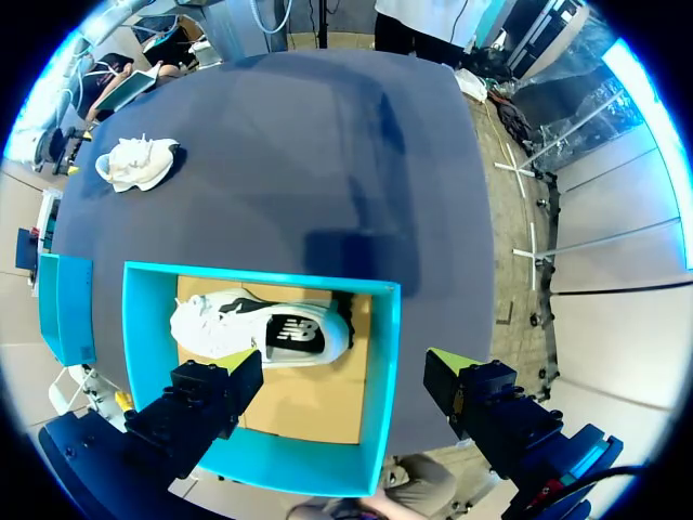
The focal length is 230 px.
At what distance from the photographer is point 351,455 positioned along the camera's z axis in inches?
11.33

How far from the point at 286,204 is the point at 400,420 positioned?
0.435 meters

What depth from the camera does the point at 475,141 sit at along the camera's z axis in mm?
405

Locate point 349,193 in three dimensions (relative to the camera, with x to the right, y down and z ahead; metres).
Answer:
(0.007, -0.122, 0.377)

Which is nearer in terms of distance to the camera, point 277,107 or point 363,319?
point 363,319

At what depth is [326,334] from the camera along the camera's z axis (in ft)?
0.762

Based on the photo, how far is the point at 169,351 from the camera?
1.015 ft

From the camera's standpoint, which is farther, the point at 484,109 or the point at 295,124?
the point at 484,109

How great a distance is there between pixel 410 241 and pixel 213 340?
0.338 meters

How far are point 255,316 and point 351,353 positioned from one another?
16.9 cm

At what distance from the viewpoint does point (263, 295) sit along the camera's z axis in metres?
0.350

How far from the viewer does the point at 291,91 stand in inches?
15.93

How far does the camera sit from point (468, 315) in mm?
360

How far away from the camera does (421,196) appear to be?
38.1cm

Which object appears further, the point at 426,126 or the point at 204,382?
the point at 426,126

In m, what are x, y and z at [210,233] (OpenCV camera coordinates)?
(-0.244, -0.057, 0.364)

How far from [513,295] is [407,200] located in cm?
127.4
